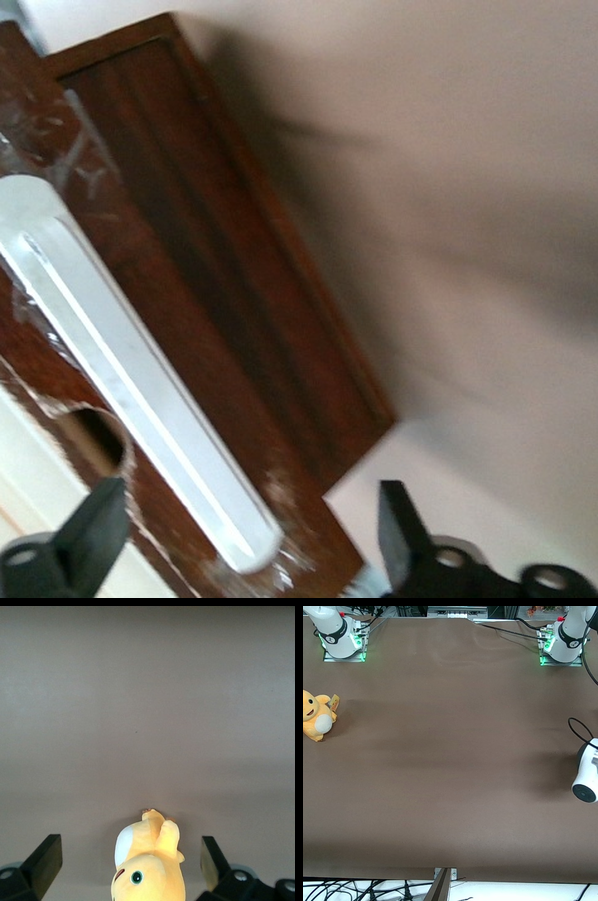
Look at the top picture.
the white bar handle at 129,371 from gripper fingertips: 7.6 cm
